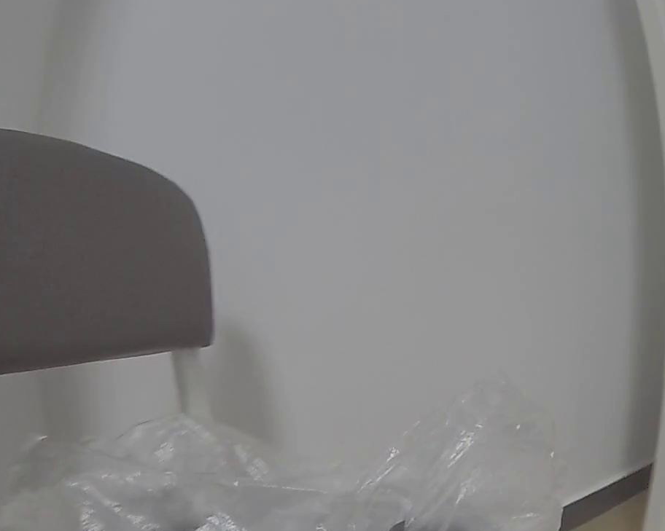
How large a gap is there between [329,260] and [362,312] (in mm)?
98

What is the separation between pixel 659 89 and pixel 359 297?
69.7 centimetres

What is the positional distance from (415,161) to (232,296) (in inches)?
14.98

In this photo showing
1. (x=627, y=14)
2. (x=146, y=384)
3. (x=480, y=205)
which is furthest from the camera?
(x=627, y=14)

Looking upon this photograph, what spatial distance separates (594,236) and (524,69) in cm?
40.7

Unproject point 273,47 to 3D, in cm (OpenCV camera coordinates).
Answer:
(-11.3, -37.4, 62.6)

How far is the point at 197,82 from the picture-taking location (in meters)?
0.599

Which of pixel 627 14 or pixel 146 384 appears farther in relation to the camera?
pixel 627 14

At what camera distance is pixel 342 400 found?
0.595 metres

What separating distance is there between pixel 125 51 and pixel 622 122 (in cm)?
108.6

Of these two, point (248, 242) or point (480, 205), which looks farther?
point (480, 205)

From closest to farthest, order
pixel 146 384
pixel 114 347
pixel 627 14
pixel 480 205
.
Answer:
pixel 114 347, pixel 146 384, pixel 480 205, pixel 627 14

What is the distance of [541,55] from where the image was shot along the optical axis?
729 mm

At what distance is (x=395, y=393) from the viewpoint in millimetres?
612

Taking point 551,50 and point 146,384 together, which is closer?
point 146,384

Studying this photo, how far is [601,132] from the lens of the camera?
0.749 meters

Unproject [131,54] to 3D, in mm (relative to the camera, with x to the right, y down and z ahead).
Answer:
(-345, -354, 584)

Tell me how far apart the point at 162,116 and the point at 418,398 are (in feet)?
2.070

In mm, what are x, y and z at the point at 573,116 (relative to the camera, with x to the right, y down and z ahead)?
(527, -368, 732)

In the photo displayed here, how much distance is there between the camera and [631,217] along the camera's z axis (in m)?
0.752

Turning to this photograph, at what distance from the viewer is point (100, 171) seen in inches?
13.98

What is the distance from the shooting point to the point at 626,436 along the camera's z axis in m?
0.715

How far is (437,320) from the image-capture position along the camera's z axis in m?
0.636
